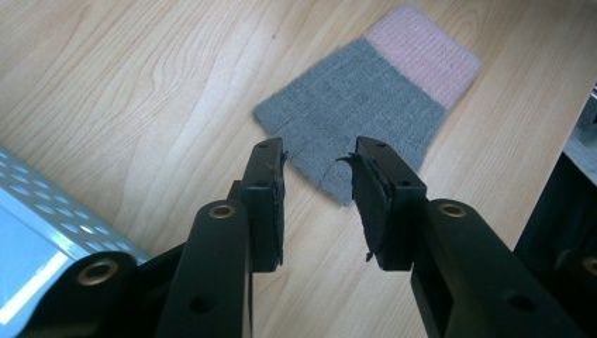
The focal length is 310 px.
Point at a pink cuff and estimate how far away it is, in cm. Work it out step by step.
Position in the image: (438, 65)
Opposite edges: (382, 19), (466, 87)
Size in the image = sqrt((466 - 382)^2 + (87 - 19)^2) = 108 px
True size: about 8.7 cm
Depth = focal length * true size / size in the image = 310 * 8.7 / 108 = 25.0 cm
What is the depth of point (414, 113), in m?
0.230
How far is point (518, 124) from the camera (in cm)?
24.0
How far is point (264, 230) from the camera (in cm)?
8.2
